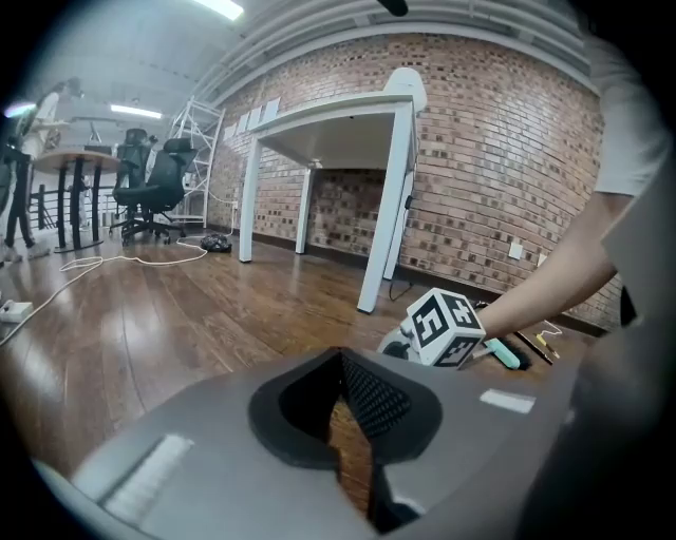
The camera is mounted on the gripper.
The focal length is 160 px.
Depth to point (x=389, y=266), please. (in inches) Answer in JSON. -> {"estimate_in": 38.0}
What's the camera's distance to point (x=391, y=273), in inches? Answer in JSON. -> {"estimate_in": 38.2}
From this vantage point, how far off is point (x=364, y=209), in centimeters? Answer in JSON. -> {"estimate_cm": 104.7}
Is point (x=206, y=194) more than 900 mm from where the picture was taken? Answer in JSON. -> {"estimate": true}
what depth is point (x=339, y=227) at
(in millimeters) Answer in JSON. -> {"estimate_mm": 1150}
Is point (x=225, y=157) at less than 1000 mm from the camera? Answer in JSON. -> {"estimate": false}
